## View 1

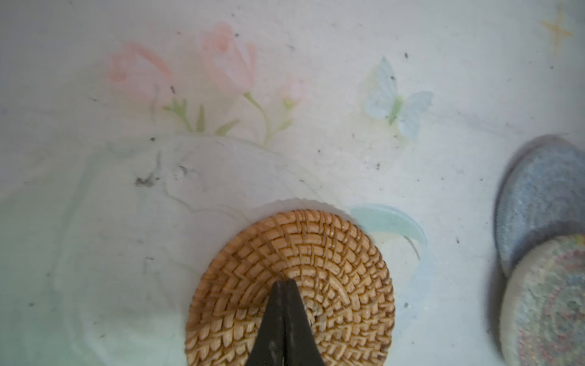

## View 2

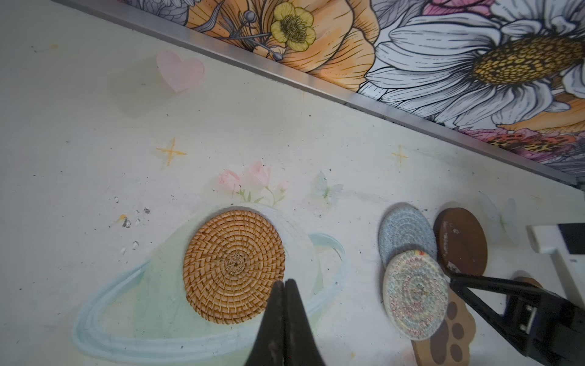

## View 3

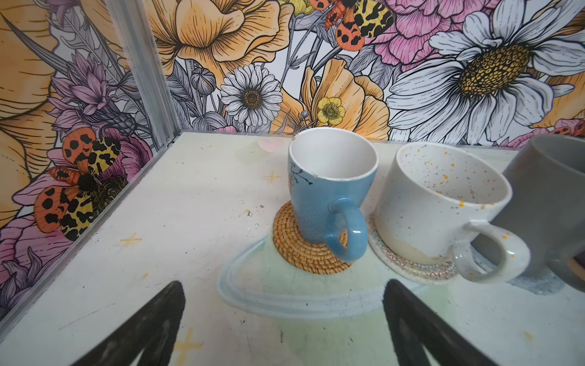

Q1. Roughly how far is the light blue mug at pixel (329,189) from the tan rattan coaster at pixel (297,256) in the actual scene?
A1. About 9.6 cm

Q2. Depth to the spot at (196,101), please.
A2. About 44.5 cm

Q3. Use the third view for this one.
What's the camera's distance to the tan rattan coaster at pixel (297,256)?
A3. About 22.4 cm

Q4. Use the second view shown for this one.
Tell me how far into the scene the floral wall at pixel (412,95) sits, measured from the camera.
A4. About 34.0 cm

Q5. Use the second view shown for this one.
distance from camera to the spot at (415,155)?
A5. About 34.5 cm

